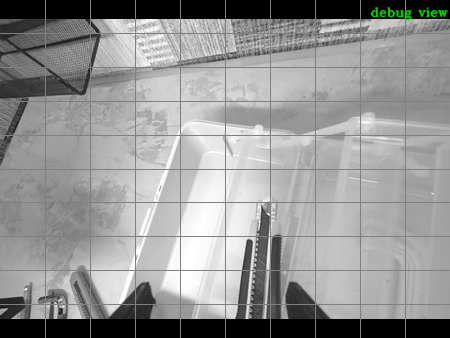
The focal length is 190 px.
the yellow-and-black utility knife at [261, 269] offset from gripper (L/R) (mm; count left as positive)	-39
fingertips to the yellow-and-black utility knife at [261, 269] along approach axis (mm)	57
